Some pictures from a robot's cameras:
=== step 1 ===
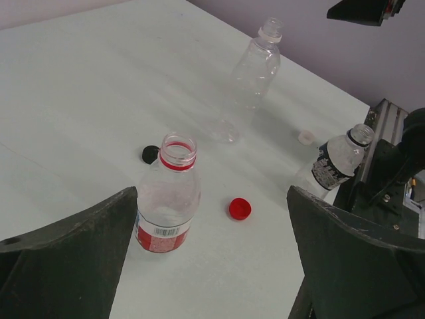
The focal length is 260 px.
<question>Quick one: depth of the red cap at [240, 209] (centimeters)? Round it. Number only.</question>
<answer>39</answer>
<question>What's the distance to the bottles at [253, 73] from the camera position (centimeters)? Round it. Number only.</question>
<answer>37</answer>
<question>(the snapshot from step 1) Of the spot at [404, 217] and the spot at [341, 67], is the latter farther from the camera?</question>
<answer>yes</answer>
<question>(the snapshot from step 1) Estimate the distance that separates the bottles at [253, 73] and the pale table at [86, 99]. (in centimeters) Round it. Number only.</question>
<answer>29</answer>
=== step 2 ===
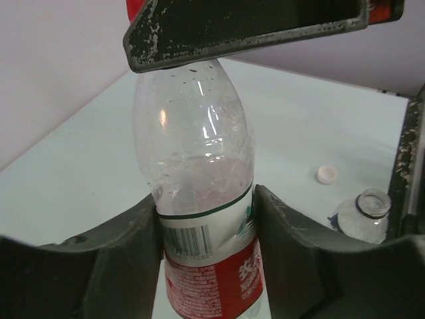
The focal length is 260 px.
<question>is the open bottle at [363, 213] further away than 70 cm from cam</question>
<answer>no</answer>
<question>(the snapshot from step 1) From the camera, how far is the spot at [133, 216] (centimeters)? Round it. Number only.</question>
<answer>14</answer>
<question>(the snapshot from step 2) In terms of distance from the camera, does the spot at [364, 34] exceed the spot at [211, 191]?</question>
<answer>yes</answer>
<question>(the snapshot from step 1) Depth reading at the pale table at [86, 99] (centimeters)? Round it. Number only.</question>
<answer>45</answer>
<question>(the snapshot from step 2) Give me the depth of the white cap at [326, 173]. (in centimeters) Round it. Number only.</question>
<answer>46</answer>
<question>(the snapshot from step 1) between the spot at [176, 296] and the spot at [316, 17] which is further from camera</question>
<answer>spot at [316, 17]</answer>
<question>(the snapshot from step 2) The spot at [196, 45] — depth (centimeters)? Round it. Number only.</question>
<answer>9</answer>
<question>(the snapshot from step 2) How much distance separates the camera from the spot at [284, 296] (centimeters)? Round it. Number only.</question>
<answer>9</answer>
